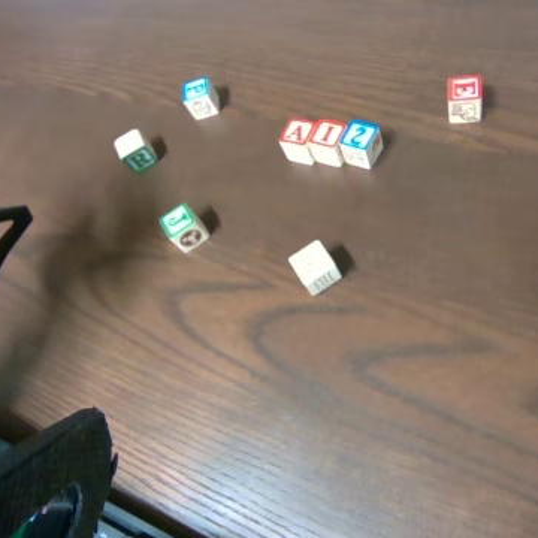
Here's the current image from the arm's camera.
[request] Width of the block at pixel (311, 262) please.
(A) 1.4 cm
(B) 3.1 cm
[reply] B
